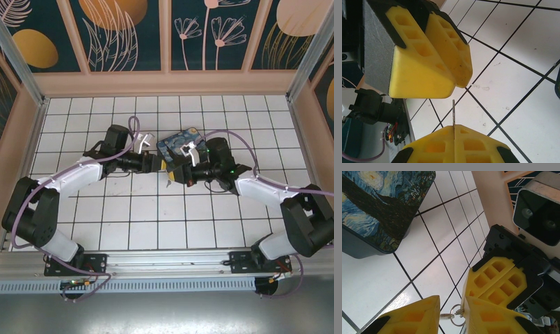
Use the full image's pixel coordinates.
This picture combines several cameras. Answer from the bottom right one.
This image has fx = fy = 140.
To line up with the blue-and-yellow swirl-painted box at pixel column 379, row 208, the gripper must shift left.
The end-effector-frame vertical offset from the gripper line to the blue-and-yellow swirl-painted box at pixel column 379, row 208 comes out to 0.053 meters up.
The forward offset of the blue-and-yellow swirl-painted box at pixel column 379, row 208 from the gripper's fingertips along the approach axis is 0.074 meters.
